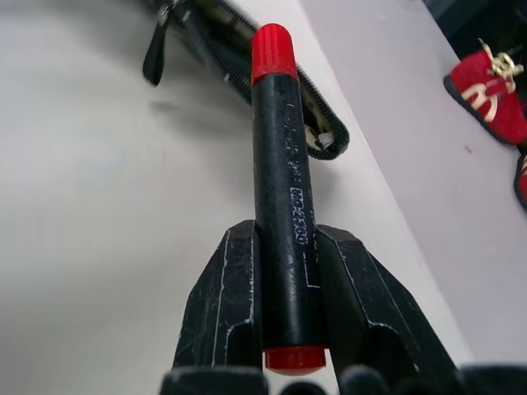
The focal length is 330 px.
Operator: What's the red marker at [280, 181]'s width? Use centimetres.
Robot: Somewhere near 1.7 centimetres.
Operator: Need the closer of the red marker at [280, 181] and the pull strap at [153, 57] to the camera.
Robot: The red marker is closest.
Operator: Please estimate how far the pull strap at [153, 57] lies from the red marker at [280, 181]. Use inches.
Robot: Around 6.5 inches, point to point.
